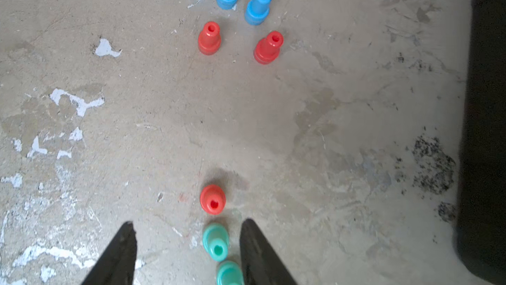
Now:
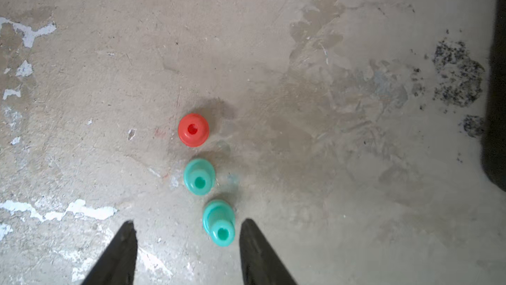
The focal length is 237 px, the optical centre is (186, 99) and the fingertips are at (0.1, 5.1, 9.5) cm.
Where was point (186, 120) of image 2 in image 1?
[206, 189]
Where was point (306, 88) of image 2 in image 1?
[307, 168]
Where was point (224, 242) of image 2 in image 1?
out of view
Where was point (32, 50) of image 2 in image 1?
[84, 118]
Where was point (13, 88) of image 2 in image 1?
[65, 149]
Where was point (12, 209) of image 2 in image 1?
[57, 255]
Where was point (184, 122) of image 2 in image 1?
[204, 190]
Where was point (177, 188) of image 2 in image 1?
[196, 247]
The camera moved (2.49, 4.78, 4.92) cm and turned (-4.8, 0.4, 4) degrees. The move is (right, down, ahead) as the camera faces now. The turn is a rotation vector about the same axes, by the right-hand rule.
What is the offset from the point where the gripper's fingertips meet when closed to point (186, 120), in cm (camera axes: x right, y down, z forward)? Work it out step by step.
Same point in image 1: (206, 189)
Lens distortion: small, but non-square pixels can throw off triangulation
Depth ≈ 17.4 cm
Right of the camera = (x - centre x) * depth / focal length = (186 - 186) * 17.4 / 237 = 0.0 cm
Down from the camera = (y - centre y) * depth / focal length = (120 - 99) * 17.4 / 237 = 1.5 cm
From the fingertips = (right, down, depth) - fingertips = (0.0, 1.5, 17.4) - (0.1, 5.1, 9.5) = (-0.1, -3.6, 7.9) cm
Between the fingers? no
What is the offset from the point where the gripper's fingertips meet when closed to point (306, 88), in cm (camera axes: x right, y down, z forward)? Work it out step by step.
Same point in image 1: (307, 168)
Lens distortion: small, but non-square pixels can throw off triangulation
Depth ≈ 21.2 cm
Right of the camera = (x - centre x) * depth / focal length = (306 - 186) * 21.2 / 237 = 10.7 cm
Down from the camera = (y - centre y) * depth / focal length = (88 - 99) * 21.2 / 237 = -1.0 cm
From the fingertips = (right, down, depth) - fingertips = (10.7, -1.0, 21.2) - (0.1, 5.1, 9.5) = (10.6, -6.1, 11.7) cm
Between the fingers? no
